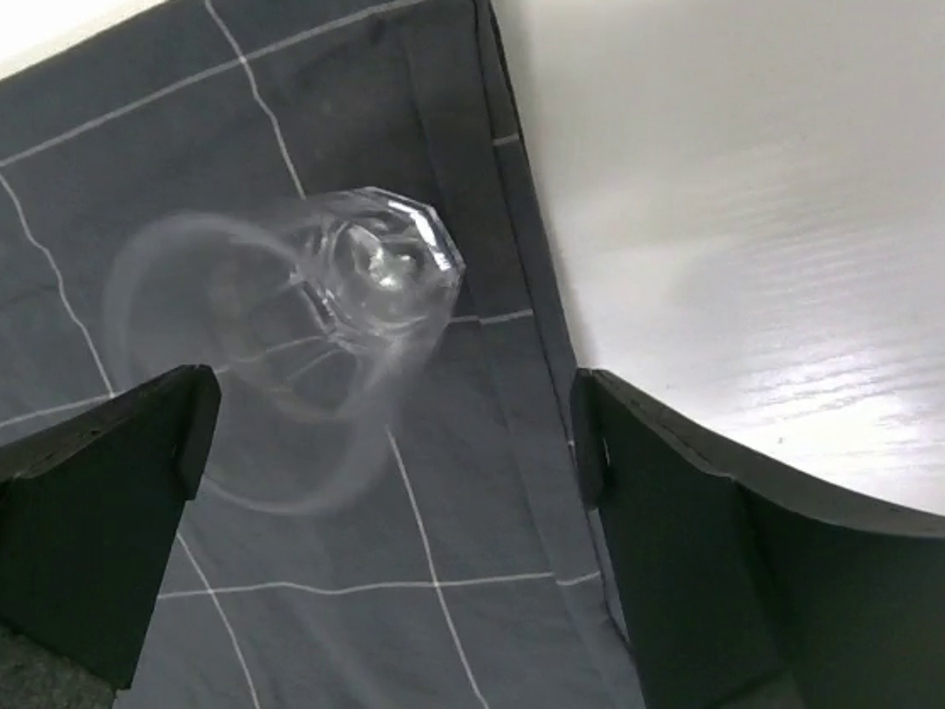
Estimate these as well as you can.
Prompt: Determine if the end effector, advanced 6 cm along its pointing direction, would still be short of the cloth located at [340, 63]. Answer yes or no.
Response: Yes.

Prompt: Give me the side offset to the cloth, measured from the fingertips.
Response: Left by 1.4 cm.

